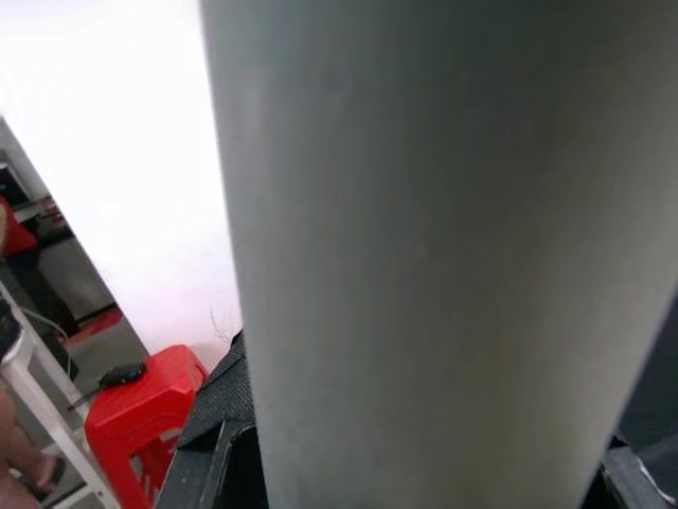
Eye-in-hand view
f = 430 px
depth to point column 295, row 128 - 42mm
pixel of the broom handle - broom handle not found
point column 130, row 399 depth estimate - 1009mm
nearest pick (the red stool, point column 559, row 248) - point column 559, row 248
